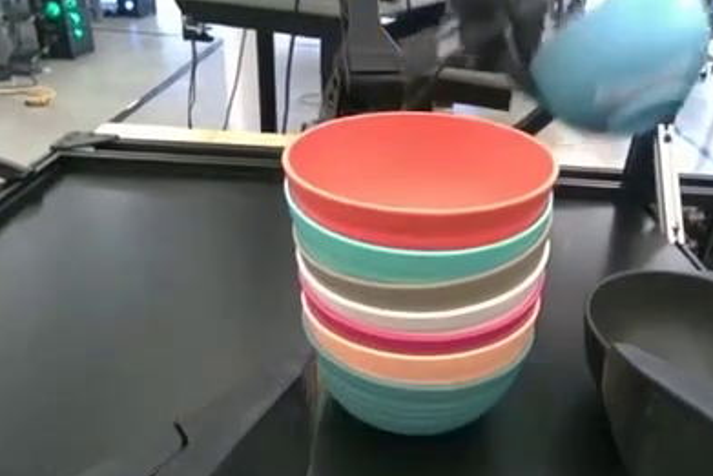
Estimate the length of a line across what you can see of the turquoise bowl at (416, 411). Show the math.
True size ≈ 11.0 cm
Edge pixels: (329, 393), (506, 393)
Size in pixels = 506 − 329 = 177 px
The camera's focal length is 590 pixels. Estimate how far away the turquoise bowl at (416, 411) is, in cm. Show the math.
Distance from the camera = focal length × true size / size in pixels = 590 × 11.0 / 177 = 36.7 cm
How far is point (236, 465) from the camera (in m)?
0.069
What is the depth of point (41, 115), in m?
3.433
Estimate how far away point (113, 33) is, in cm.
530.0
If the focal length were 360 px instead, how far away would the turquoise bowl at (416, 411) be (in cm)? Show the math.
Distance from the camera = focal length × true size / size in pixels = 360 × 11.0 / 177 = 22.4 cm
